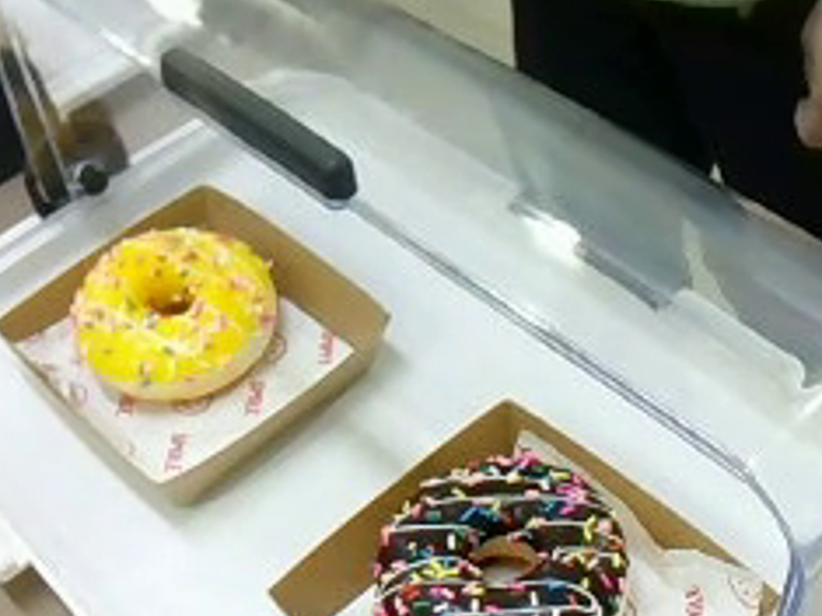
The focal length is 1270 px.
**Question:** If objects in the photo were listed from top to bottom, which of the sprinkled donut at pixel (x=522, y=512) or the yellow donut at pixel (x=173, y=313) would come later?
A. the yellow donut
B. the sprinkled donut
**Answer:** B.

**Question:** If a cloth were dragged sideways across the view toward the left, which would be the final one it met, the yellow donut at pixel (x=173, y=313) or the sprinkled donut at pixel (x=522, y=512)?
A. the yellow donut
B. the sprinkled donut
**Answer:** A.

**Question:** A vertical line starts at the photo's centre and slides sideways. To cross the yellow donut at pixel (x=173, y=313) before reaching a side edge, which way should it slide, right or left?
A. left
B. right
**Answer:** A.

